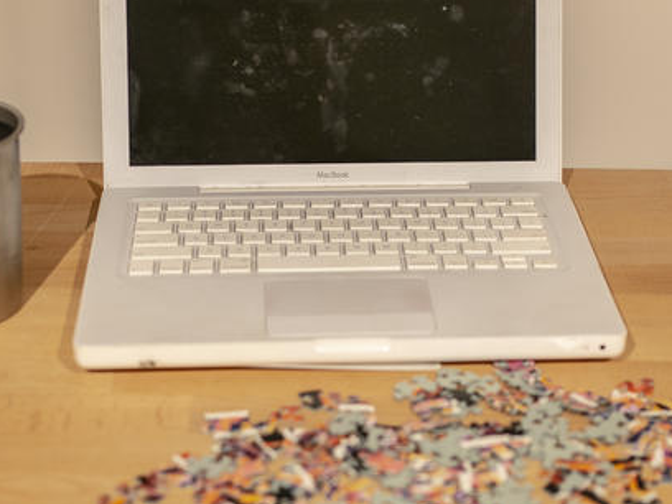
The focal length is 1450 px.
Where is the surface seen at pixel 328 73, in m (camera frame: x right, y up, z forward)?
(-0.01, 0.17, 1.37)

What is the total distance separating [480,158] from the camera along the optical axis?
139 centimetres

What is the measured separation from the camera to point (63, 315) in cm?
126

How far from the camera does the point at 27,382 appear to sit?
46.1 inches

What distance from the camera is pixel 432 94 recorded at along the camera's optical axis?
4.53ft

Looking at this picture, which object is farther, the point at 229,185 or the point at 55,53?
the point at 55,53

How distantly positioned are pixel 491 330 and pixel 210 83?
0.38 meters

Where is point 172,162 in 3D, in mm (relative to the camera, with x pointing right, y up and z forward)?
(-156, 85, 1378)

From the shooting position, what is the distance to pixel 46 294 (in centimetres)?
129

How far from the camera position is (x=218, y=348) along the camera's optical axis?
117 centimetres

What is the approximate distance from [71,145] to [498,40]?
2.51 feet

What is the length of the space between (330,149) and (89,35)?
2.00 feet

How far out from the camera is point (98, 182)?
4.89 feet

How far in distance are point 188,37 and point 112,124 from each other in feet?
0.36

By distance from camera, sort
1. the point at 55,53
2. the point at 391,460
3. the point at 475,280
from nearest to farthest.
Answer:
1. the point at 391,460
2. the point at 475,280
3. the point at 55,53

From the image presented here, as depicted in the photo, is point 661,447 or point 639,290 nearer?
point 661,447

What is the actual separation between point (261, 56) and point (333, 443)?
17.1 inches

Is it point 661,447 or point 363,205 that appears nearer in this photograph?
point 661,447

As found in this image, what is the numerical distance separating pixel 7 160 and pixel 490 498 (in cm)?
49

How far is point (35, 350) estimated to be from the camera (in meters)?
1.21

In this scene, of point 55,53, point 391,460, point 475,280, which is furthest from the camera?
point 55,53

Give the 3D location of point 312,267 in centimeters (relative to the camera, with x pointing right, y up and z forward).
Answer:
(-2, -1, 127)

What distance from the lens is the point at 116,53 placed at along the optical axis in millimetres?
1353
